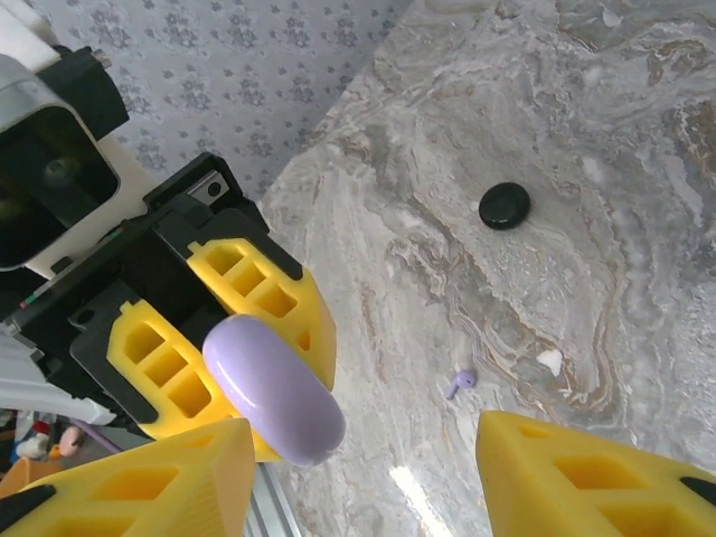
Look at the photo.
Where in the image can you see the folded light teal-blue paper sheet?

no folded light teal-blue paper sheet visible

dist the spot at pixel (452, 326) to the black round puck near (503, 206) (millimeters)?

125

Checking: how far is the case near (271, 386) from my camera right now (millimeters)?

118

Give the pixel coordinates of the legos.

legos not found

